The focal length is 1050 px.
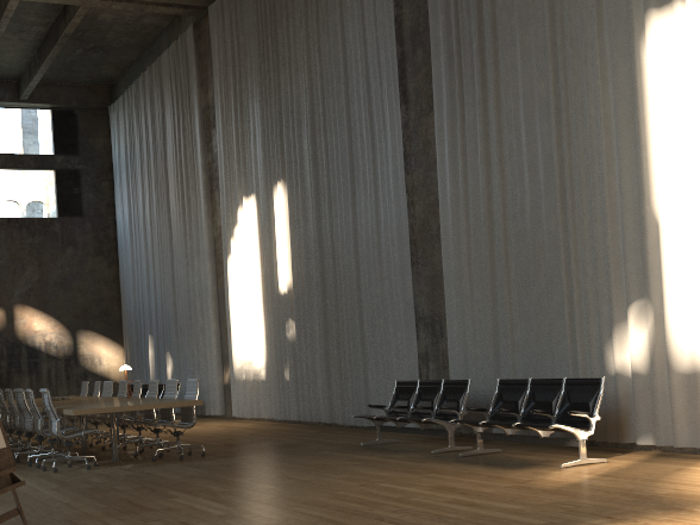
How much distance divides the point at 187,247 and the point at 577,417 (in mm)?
15228

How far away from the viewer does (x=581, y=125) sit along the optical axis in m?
11.6

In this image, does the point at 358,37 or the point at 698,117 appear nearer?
the point at 698,117

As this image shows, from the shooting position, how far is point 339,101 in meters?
16.9

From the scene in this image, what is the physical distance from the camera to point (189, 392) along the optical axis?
45.1ft

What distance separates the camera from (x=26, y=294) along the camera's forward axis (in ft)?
95.9

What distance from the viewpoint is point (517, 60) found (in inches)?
498

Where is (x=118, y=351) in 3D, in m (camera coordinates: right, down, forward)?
(-6.69, 2.59, 30.17)

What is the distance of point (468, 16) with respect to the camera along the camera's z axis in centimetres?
1359

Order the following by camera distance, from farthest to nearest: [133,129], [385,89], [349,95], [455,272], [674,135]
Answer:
1. [133,129]
2. [349,95]
3. [385,89]
4. [455,272]
5. [674,135]

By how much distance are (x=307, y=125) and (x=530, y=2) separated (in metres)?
6.33

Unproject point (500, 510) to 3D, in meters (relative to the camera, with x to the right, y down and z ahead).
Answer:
(1.10, 1.81, 7.54)

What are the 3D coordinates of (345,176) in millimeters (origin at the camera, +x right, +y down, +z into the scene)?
(-65, -1352, 16789)

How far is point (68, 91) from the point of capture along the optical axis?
30.1m

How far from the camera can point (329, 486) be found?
9.58 metres

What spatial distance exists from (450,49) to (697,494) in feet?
25.9

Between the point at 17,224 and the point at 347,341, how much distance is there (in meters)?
15.7

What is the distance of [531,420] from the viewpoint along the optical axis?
10.9 m

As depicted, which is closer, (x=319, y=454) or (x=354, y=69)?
(x=319, y=454)

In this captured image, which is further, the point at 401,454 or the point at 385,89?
the point at 385,89

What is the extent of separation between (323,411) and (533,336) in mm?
6120

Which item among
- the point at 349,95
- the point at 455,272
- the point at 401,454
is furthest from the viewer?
the point at 349,95

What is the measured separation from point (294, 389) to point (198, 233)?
239 inches
